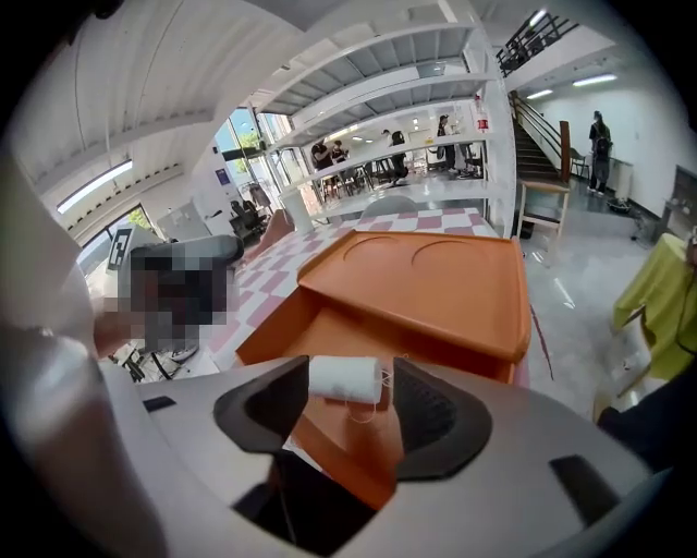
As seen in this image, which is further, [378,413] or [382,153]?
[382,153]

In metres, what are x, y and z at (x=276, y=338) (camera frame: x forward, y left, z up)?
(0.199, 0.100, -0.081)

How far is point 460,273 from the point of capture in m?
0.140

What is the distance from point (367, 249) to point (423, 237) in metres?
0.079

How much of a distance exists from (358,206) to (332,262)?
4.286 ft

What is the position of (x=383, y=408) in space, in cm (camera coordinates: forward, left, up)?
(12.2, -2.9, -11.7)

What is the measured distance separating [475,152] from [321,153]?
11.194 feet

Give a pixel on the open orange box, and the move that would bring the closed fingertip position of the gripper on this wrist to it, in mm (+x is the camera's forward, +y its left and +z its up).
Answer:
(328, 328), offset (116, 25, -19)

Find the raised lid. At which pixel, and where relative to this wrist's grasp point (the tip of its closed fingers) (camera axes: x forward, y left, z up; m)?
[436, 284], offset (0.033, -0.084, 0.046)

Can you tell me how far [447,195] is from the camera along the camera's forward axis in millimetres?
1085

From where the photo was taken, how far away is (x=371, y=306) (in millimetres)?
146

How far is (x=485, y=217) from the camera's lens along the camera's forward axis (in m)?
1.454

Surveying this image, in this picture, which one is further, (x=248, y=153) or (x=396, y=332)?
(x=248, y=153)

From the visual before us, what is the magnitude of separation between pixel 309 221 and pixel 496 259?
2.078 feet

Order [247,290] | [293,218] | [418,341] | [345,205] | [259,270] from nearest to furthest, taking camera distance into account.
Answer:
[418,341], [247,290], [259,270], [293,218], [345,205]

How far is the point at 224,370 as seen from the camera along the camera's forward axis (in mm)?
211

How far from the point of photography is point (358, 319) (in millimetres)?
215

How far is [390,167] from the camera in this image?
2683 mm

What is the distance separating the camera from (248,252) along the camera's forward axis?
165.5 centimetres
